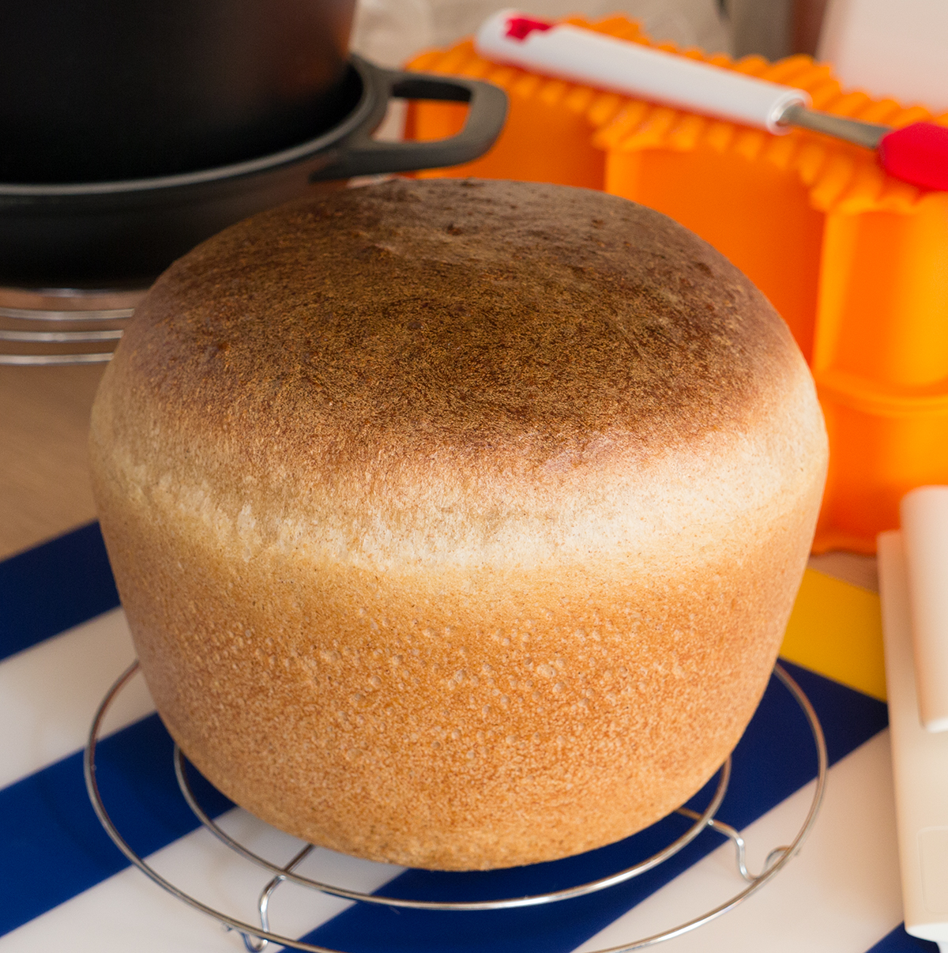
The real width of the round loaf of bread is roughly 201 millimeters.
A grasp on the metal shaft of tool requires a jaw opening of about 7 millimeters.
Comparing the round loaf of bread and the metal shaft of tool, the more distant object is the metal shaft of tool.
